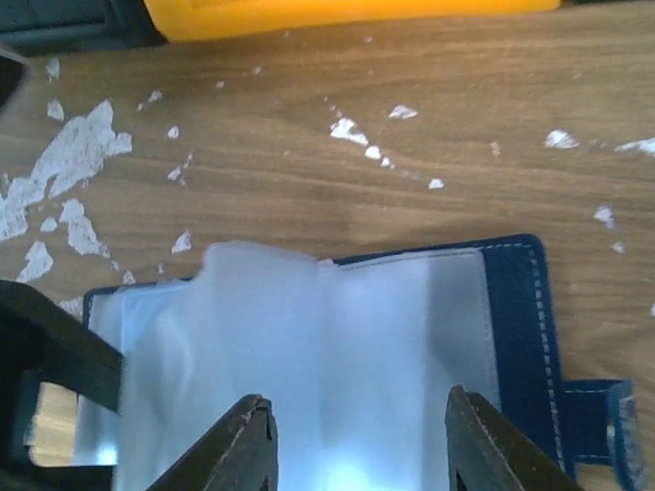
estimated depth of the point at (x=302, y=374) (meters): 0.146
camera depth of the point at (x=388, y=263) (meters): 0.147
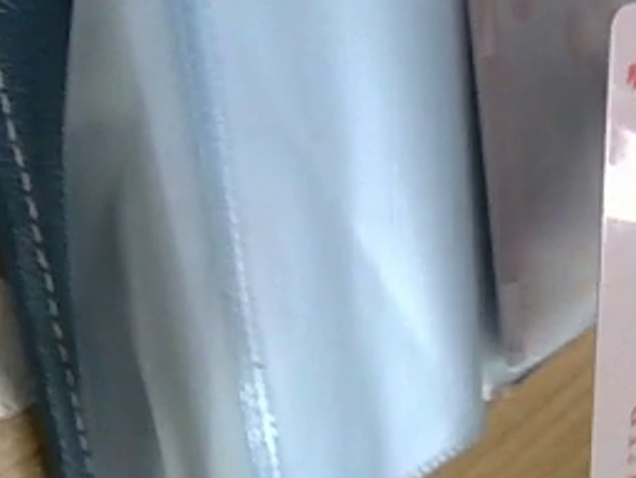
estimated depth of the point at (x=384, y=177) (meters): 0.142
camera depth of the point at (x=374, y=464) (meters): 0.149
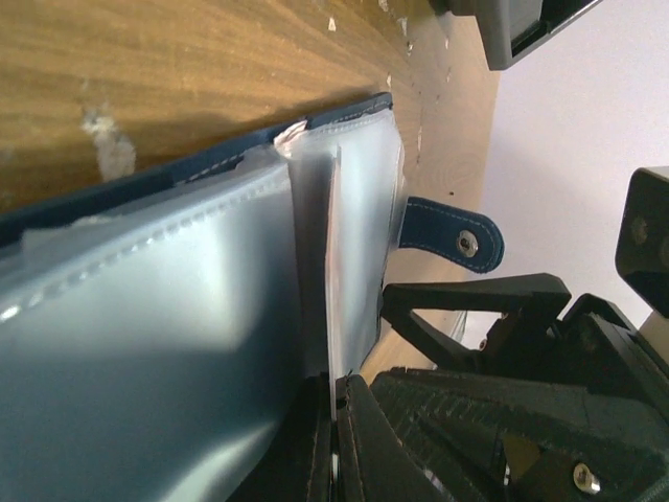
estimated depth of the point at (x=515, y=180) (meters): 0.571
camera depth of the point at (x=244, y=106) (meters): 0.077
